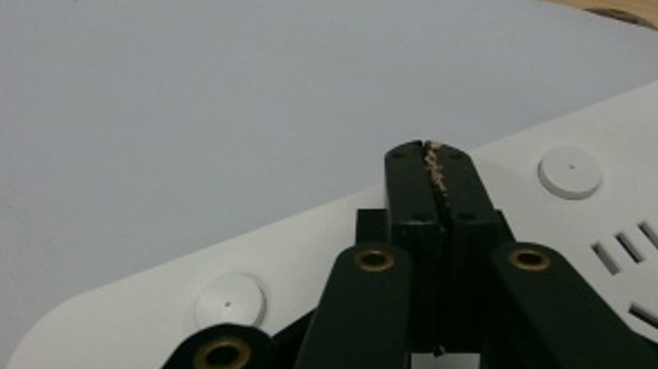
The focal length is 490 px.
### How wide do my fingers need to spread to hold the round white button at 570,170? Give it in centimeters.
About 1.5 centimeters

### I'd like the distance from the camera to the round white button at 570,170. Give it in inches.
About 4.5 inches

